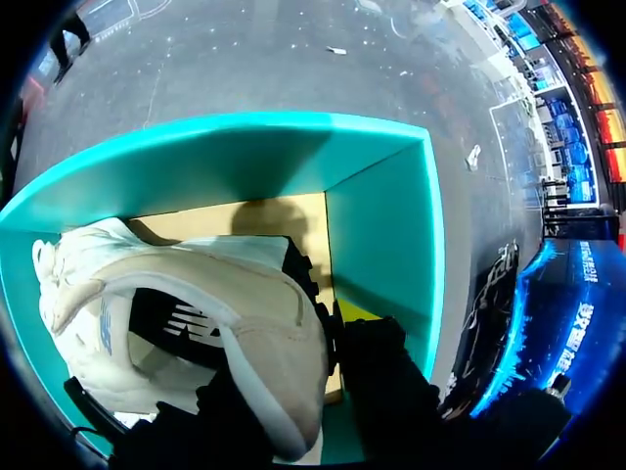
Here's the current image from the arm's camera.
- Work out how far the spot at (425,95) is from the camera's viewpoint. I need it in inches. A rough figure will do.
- 53 in
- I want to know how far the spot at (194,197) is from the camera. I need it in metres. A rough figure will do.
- 0.13 m
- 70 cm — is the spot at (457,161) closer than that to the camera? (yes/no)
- Yes
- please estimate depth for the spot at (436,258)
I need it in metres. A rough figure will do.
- 0.08 m
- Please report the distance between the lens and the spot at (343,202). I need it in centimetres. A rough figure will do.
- 17 cm
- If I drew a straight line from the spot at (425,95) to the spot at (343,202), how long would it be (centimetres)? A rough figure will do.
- 183 cm
